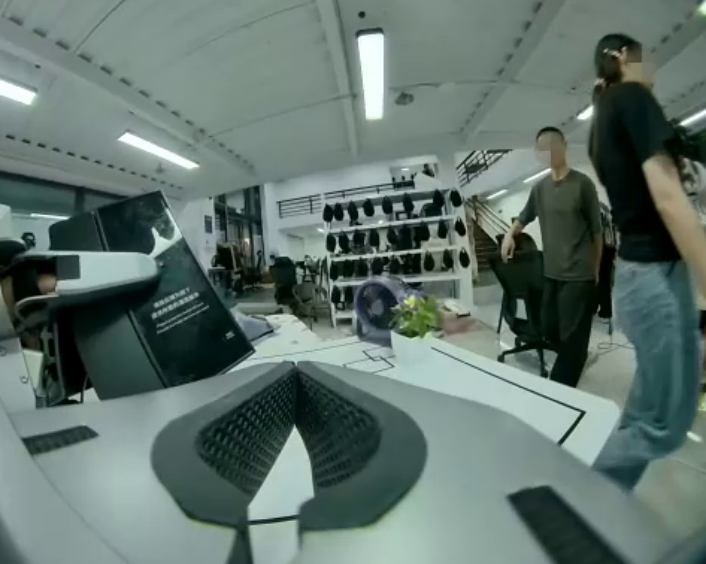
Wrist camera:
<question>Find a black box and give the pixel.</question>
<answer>[150, 309]</answer>
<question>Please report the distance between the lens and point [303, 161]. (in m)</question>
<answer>3.62 m</answer>
